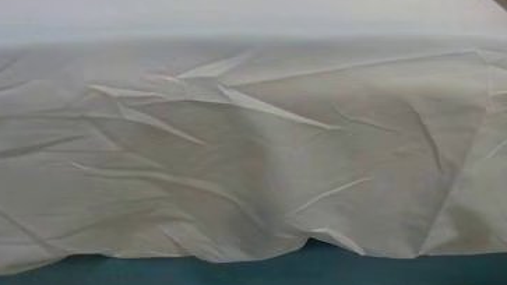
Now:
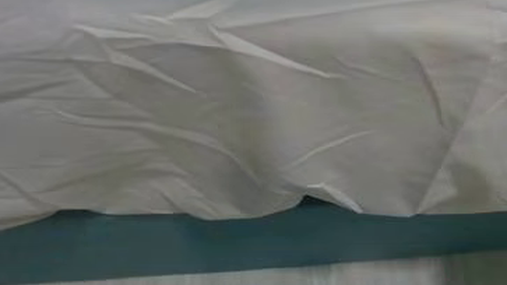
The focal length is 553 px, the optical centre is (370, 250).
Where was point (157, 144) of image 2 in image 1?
[166, 192]
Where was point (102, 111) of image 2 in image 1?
[115, 162]
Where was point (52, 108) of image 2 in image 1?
[67, 160]
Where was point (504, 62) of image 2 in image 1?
[499, 112]
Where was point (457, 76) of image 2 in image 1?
[454, 126]
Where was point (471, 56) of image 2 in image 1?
[467, 108]
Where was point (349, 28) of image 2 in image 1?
[350, 84]
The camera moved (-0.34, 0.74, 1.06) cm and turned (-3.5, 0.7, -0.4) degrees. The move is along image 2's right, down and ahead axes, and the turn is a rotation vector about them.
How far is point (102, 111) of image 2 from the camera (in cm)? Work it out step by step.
Match in image 1: (115, 162)
Lens distortion: too large to triangulate
Estimated depth ~ 35.9 cm
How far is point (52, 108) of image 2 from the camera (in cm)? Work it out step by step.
Match in image 1: (67, 160)
Lens distortion: too large to triangulate
Estimated depth ~ 34.9 cm
